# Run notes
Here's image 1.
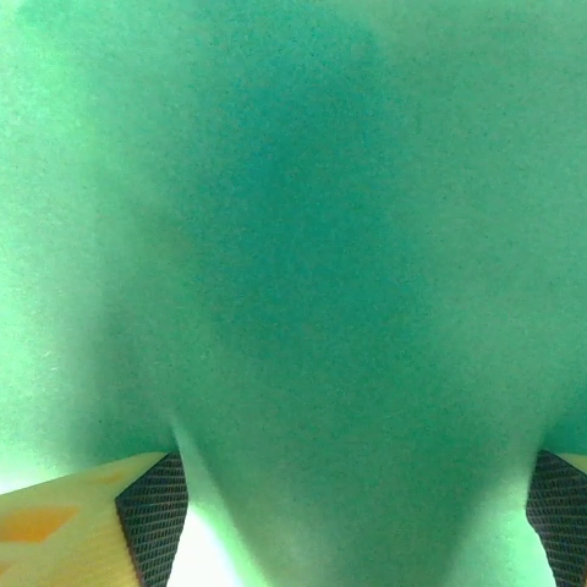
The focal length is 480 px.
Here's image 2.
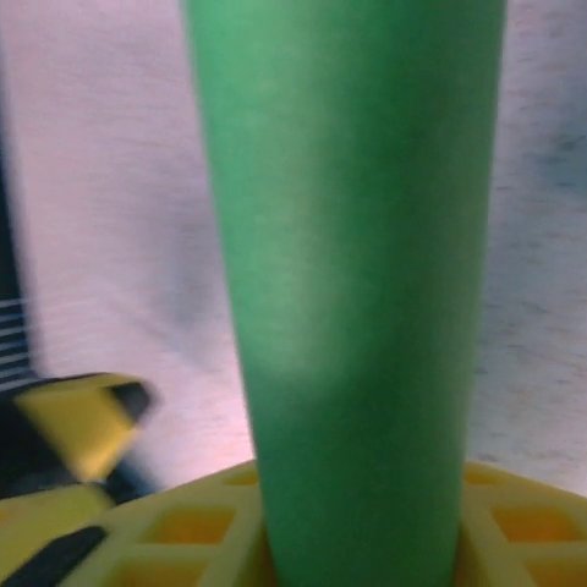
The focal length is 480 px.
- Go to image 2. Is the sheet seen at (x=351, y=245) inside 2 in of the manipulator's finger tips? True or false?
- False
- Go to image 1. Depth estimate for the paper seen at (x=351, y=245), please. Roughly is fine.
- 3 in
